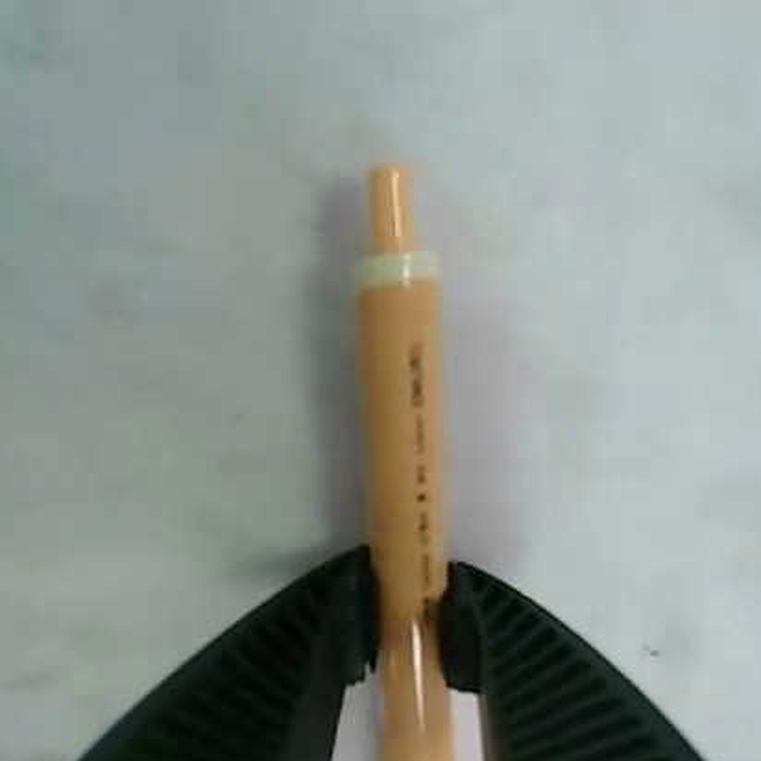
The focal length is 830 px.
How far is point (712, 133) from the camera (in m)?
0.12
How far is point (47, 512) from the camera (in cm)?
12.7
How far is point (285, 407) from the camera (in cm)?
12.4
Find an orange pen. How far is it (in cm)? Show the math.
Position in the image: (401, 407)
Endpoints: (368, 527), (443, 524)
Apparent size = √((443 − 368)² + (527 − 524)²) = 75 px
Actual size ≈ 1.2 cm
Depth = focal length × actual size / apparent size = 830 × 1.2 / 75 = 13.3 cm
